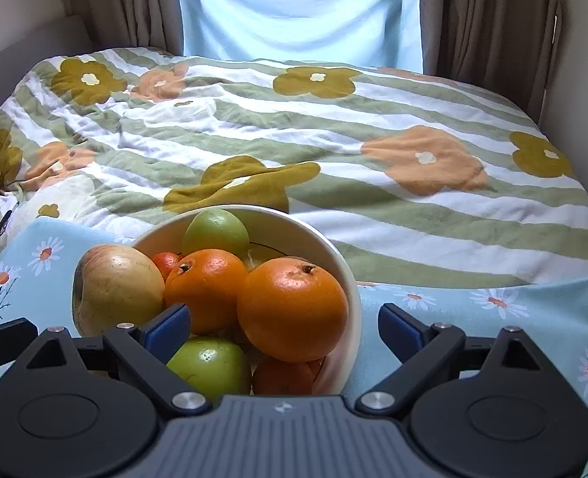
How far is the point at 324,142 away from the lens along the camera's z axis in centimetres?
70.6

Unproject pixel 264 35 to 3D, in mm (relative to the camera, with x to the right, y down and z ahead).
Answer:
(-128, -921, 1242)

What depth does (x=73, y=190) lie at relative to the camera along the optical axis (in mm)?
644

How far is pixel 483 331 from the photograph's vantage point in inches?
8.47

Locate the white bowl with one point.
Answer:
[346,284]

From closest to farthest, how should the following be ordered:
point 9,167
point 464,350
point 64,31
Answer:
1. point 464,350
2. point 9,167
3. point 64,31

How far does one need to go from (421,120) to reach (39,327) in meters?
0.880

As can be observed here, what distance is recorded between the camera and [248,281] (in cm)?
17.4

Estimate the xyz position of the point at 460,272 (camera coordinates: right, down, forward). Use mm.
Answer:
(263, 53, 457)

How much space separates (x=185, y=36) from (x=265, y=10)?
0.448 m

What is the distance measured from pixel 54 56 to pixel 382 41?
1481mm

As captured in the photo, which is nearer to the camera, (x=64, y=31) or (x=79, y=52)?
(x=64, y=31)

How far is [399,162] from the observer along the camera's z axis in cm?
63.8

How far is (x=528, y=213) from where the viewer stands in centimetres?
51.4

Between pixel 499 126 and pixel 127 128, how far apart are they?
110.4 centimetres

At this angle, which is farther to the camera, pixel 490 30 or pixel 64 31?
pixel 64 31

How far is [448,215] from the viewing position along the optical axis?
1.774 feet

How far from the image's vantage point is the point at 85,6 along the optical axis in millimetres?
1011
